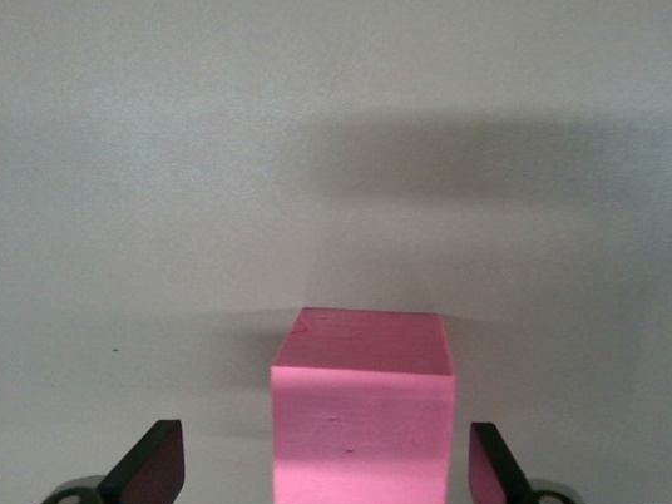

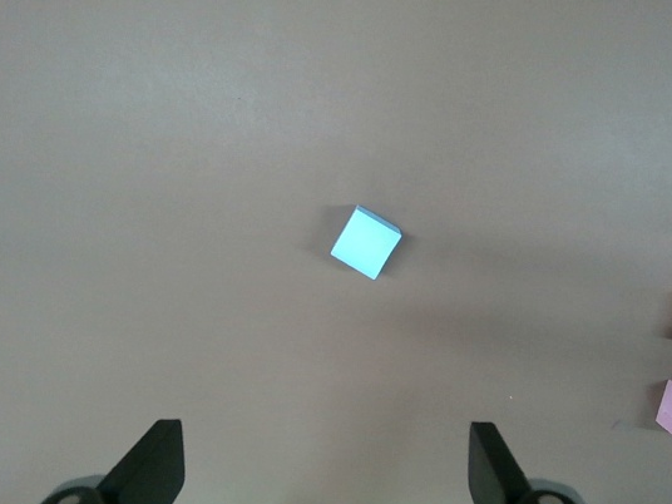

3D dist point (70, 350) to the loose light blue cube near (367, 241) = 43.8cm
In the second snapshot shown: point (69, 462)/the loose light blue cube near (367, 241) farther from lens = Point (69, 462)
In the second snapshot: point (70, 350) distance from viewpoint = 66.8cm
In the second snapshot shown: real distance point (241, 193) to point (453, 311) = 30.9cm
